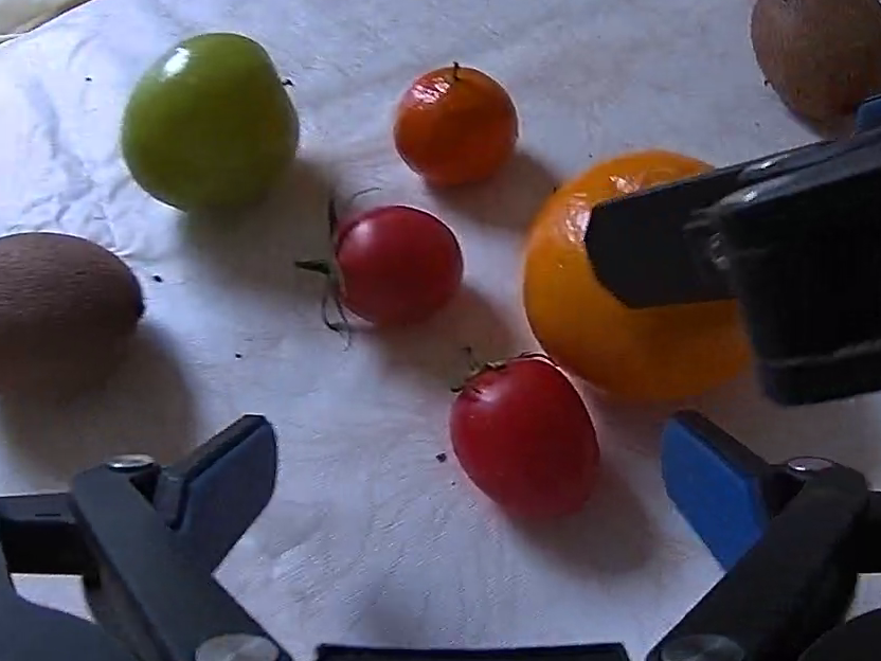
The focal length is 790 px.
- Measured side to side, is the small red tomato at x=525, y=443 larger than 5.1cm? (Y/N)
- N
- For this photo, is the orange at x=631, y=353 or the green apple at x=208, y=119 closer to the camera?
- the orange
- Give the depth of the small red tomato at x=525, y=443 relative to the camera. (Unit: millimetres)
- about 162mm
